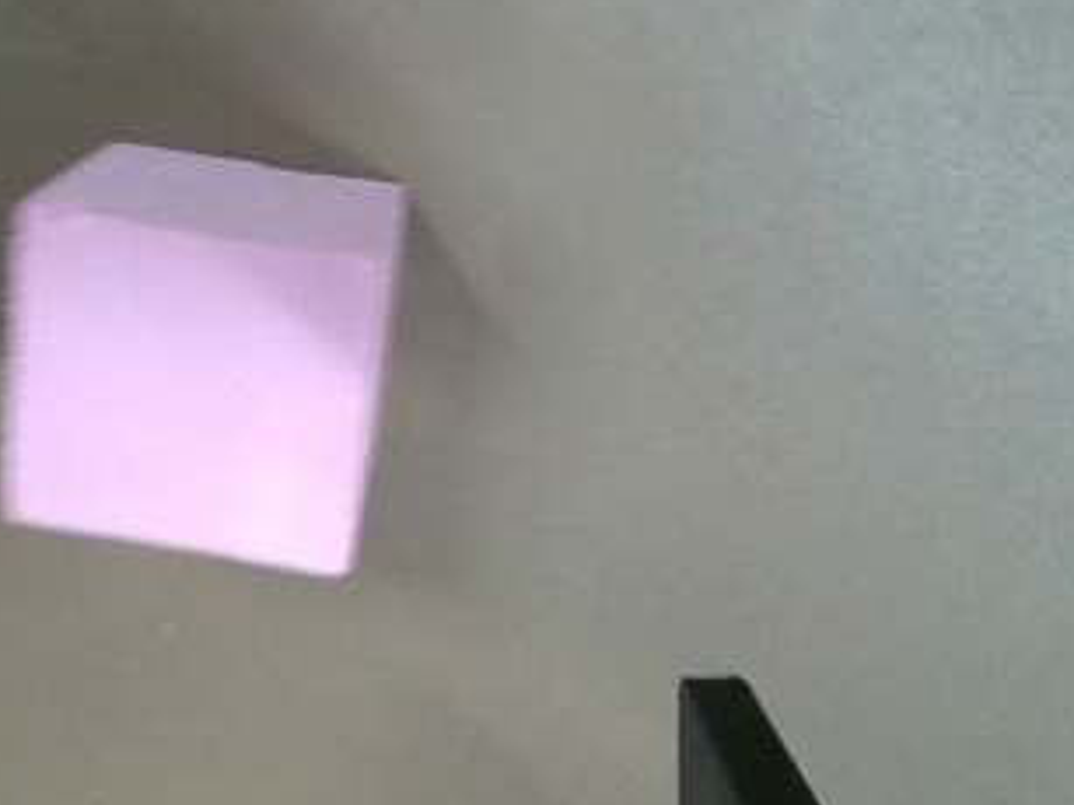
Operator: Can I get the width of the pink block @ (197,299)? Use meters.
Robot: Approximately 0.066 m.
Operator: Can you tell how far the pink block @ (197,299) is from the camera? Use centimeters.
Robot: Approximately 23.3 cm.
